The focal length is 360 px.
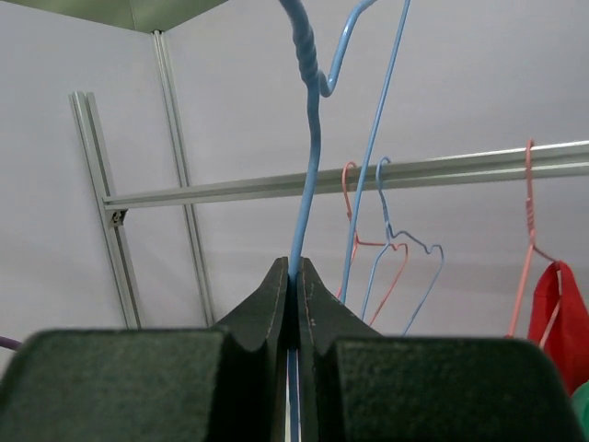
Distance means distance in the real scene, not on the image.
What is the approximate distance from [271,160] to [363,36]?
33.8cm

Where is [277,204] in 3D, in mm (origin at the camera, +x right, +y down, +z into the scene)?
(-46, -53, 911)

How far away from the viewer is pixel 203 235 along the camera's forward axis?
1.104 metres

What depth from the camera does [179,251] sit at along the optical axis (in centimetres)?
108.2

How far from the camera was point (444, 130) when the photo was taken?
2.155 feet

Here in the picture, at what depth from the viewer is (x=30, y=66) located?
2.396 feet

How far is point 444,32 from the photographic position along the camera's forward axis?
62.0cm

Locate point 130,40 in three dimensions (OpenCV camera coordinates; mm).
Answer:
(-421, -473, 905)

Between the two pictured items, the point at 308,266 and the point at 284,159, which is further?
the point at 284,159

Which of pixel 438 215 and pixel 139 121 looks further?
pixel 139 121

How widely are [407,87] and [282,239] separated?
0.465 meters

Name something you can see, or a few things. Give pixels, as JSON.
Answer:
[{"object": "blue hanger", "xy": [310, 183]}]

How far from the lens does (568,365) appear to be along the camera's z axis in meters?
0.414

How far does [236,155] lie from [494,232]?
620 millimetres

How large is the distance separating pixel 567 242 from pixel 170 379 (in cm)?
73.0

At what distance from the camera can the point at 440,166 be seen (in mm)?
396

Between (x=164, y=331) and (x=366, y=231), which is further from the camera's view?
(x=366, y=231)

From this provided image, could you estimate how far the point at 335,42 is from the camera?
733mm
